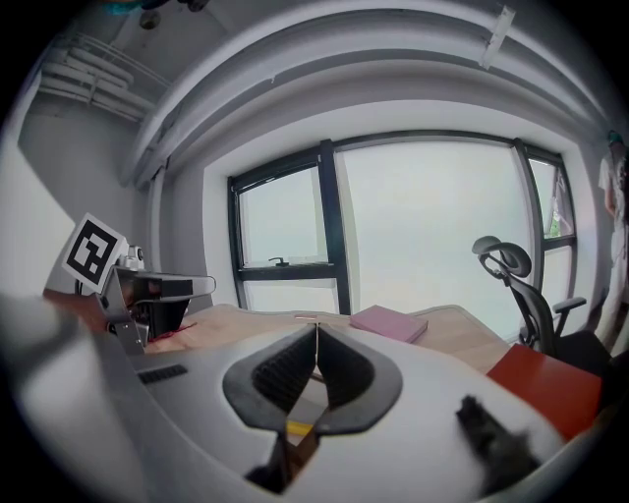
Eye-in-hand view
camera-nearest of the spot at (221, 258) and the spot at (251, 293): The spot at (221, 258).
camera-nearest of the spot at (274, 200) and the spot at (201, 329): The spot at (201, 329).
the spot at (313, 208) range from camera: 1.067 metres.
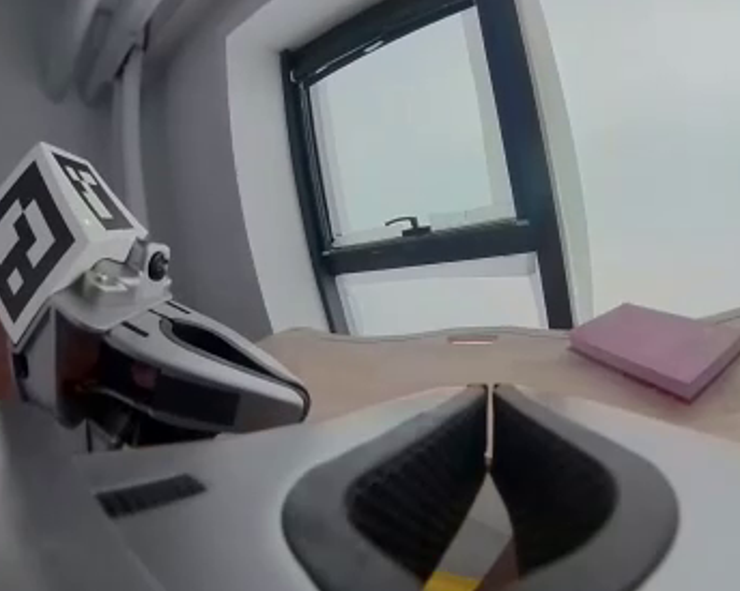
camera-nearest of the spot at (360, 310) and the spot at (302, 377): The spot at (302, 377).
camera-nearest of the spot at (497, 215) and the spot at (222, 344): The spot at (222, 344).
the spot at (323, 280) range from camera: 1.398 metres.
